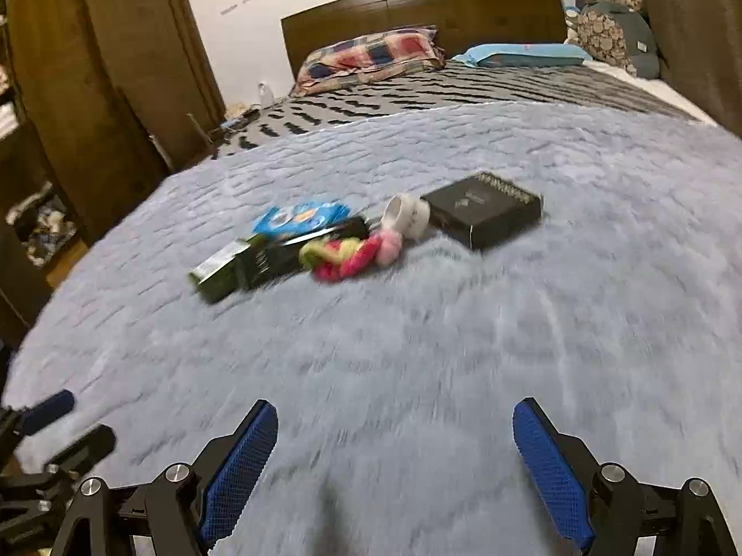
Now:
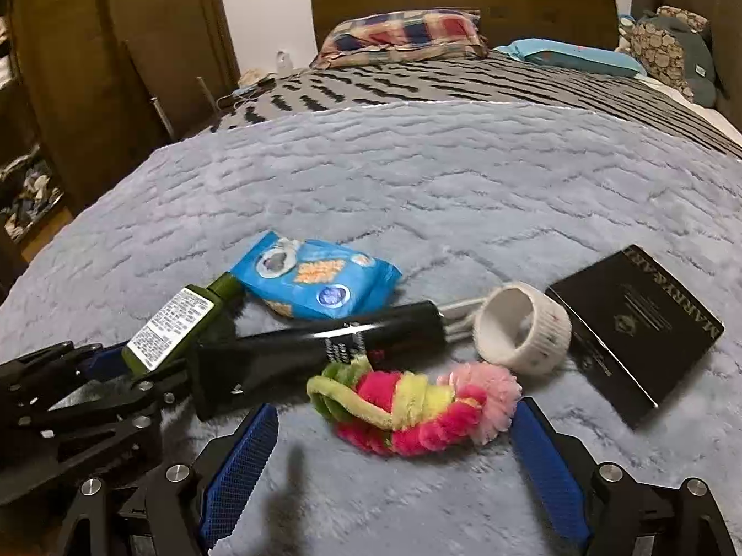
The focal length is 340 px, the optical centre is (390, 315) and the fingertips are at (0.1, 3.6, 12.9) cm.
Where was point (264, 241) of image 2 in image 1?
[271, 212]
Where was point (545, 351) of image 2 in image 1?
[413, 219]
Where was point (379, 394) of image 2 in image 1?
[333, 247]
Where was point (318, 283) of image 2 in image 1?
[306, 219]
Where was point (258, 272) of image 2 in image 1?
[270, 226]
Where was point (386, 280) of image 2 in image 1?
[342, 213]
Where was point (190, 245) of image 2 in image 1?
[223, 225]
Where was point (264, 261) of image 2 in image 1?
[273, 220]
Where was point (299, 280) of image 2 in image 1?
[295, 222]
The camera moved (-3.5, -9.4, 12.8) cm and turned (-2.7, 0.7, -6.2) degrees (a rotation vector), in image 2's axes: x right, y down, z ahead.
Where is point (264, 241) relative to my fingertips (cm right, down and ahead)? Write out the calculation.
Match in image 1: (271, 212)
Lens distortion: too large to triangulate
Depth by eye ≈ 20.1 cm
Right of the camera ≈ -8.0 cm
Down from the camera ≈ -4.7 cm
Offset = (right, down, depth) − fingertips = (-8.0, -4.7, 20.1) − (0.1, 3.6, 12.9) = (-8.1, -8.3, 7.2) cm
Would the fingertips close on that exact spot? no
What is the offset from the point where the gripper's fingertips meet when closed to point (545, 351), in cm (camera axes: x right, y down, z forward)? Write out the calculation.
Match in image 1: (413, 219)
Lens distortion: small
Corrected for the turn = (413, 219) rotated by (2.7, -0.7, 6.2) degrees = (420, 204)
Parallax in y = 204 − 351 = -147 px
Pixels from centre = 204 − 315 = -111 px
Depth = (focal length × move down − pixels from centre × move ahead) ÷ parallax = (340 × (-9.4) − (-111) × 12.8) ÷ (-147) = (-3196 − (-1420.8)) ÷ (-147) = -1775.2 ÷ (-147) = 12.1 cm
Right of the camera ≈ 6.0 cm
Down from the camera ≈ 1.4 cm
Offset = (right, down, depth) − fingertips = (6.0, 1.4, 12.1) − (0.1, 3.6, 12.9) = (5.9, -2.2, -0.8) cm
Would the fingertips close on that exact spot? no
